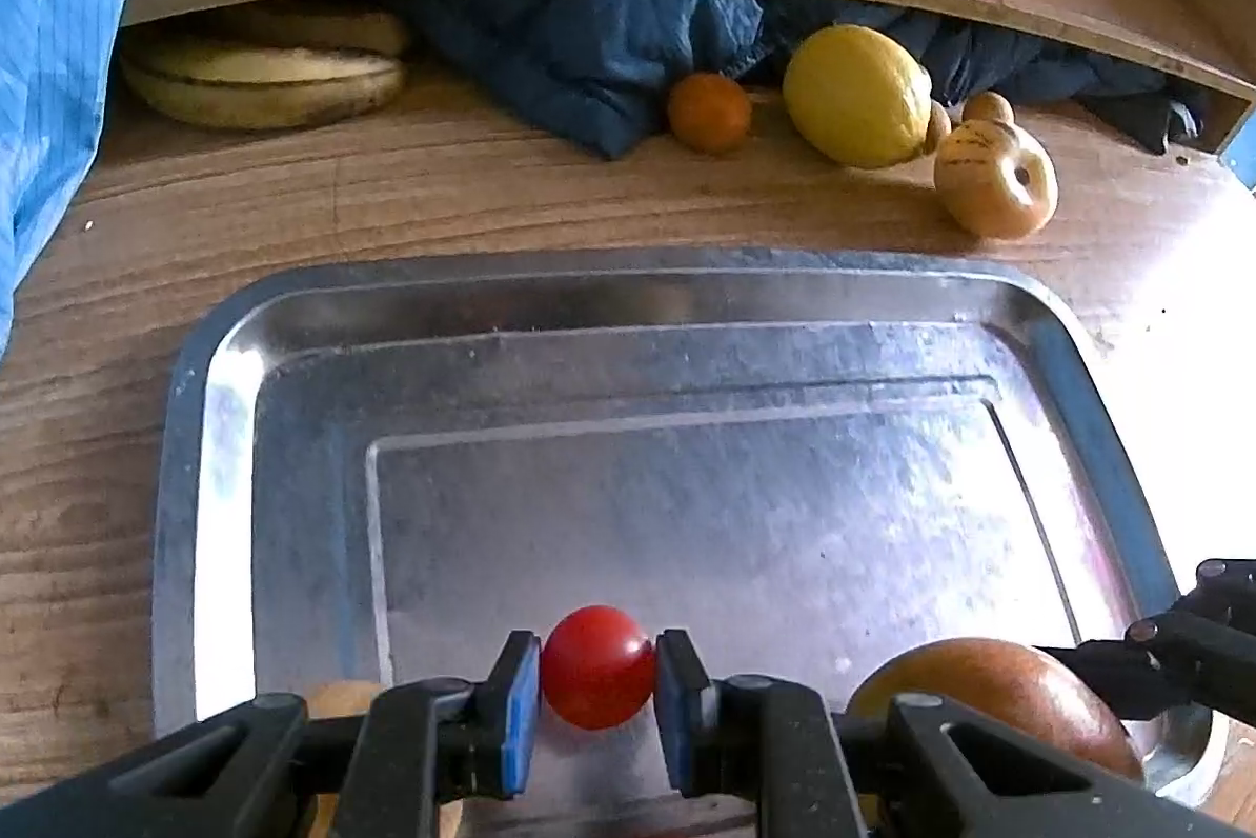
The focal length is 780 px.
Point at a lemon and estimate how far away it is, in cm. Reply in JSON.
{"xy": [856, 95], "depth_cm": 25.5}
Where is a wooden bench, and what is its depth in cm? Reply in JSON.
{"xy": [96, 237], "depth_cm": 22.4}
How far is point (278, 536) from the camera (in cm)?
18.6
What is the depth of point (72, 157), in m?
0.218
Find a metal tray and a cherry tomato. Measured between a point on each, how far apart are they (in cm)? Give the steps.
Metal tray: pixel (209, 405), depth ≈ 18.5 cm
Cherry tomato: pixel (594, 679), depth ≈ 14.1 cm
Difference in the image plane ≈ 11.5 cm
Depth difference = 18.5 − 14.1 = 4.4 cm
Straight-line distance = √(difference in the image plane² + depth difference²) = √(11.5² + 4.4²) = 12.3 cm
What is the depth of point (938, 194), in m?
0.296
